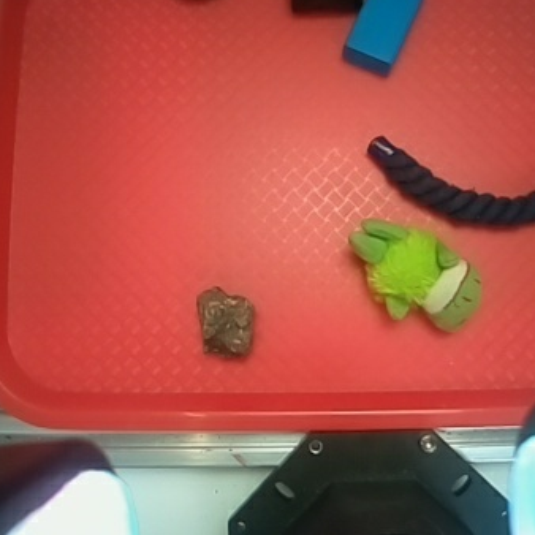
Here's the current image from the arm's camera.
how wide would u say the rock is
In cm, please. Approximately 2.8 cm.
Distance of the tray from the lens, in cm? Approximately 29.6 cm.
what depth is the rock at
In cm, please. Approximately 26.9 cm.
